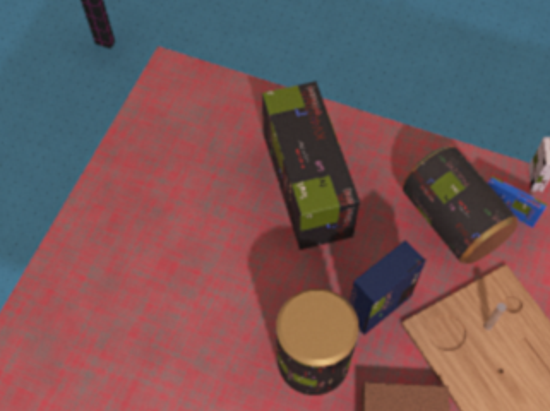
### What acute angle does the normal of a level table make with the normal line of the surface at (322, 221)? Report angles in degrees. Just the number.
90

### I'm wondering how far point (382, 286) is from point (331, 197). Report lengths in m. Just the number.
0.113

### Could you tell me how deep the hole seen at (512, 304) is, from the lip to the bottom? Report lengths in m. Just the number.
0.005

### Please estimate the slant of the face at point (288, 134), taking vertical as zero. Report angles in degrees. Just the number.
90

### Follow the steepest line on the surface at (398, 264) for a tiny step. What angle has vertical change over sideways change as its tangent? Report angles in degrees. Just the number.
0

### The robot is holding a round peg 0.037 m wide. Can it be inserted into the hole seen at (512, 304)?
Nope.

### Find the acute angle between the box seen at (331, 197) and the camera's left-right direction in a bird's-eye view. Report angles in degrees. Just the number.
75

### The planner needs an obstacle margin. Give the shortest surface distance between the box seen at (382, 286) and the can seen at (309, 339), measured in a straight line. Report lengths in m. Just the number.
0.022

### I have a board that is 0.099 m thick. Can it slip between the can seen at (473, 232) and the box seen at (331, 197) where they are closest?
Nope.

